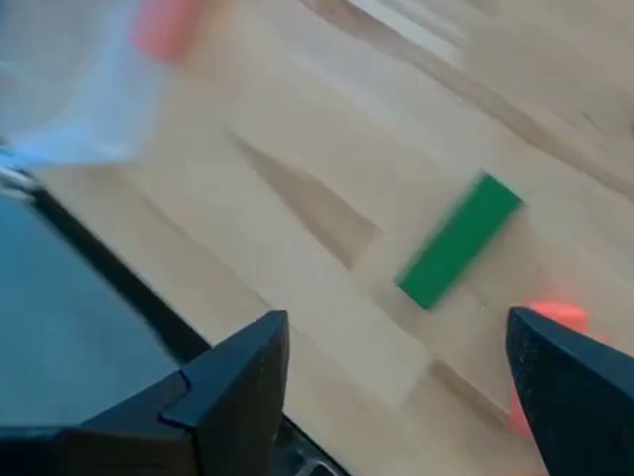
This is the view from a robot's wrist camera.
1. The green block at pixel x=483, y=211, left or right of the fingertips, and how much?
Roughly 0.053 m to the right for the green block at pixel x=483, y=211.
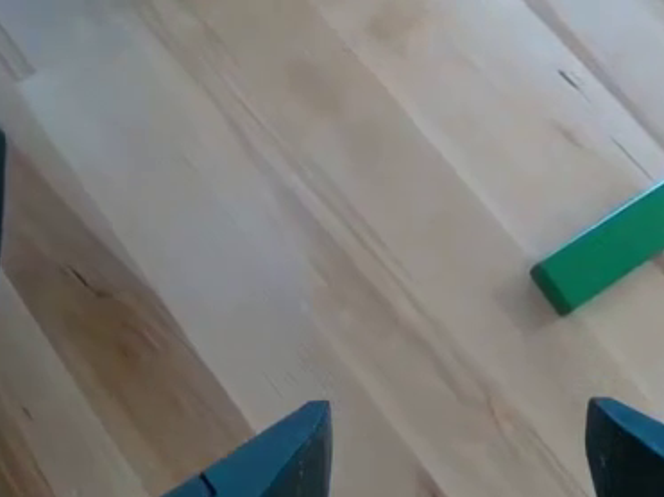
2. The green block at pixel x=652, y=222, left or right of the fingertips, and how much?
Roughly 0.092 m to the right for the green block at pixel x=652, y=222.
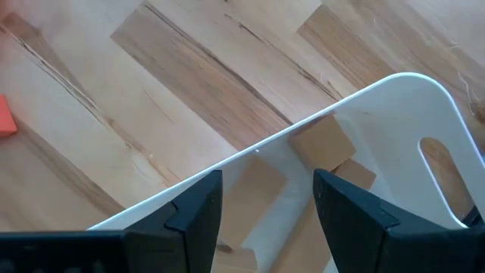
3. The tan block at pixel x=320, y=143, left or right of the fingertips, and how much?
Roughly 0.040 m to the right for the tan block at pixel x=320, y=143.
